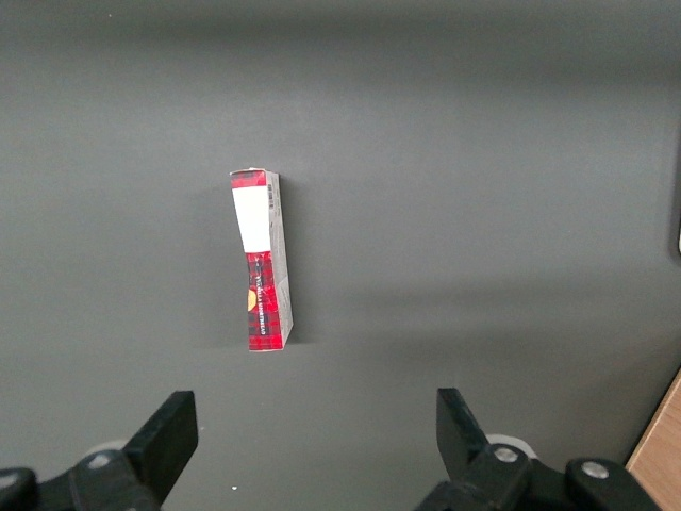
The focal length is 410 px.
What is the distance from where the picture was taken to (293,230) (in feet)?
1.74

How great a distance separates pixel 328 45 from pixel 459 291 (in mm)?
346

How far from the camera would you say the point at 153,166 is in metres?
0.51

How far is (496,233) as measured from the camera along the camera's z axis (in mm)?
528

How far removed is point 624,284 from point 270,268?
0.46 m

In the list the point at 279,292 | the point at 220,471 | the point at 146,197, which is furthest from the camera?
the point at 220,471

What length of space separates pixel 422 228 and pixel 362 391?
23.9 cm

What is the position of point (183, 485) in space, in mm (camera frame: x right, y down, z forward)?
(-241, 339, 619)

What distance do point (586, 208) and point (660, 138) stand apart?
0.389 ft

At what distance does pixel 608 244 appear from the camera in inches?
20.97

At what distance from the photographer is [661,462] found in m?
0.54

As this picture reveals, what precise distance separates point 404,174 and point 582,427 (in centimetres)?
44.2

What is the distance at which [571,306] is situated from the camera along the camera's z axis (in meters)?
0.55

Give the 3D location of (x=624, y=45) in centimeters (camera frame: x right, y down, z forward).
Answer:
(33.3, -25.6, 48.8)

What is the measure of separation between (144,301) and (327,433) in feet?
1.02

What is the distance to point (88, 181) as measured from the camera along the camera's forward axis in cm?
51.5

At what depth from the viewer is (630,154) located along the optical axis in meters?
0.51

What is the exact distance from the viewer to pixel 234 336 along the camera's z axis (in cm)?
55.6

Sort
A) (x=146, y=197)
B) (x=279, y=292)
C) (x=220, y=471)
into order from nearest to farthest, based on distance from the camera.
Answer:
(x=279, y=292)
(x=146, y=197)
(x=220, y=471)

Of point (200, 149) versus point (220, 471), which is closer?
point (200, 149)

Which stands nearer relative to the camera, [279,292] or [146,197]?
[279,292]

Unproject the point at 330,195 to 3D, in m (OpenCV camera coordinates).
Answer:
(-0.016, -0.083, 0.520)

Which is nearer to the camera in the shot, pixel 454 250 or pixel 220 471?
pixel 454 250
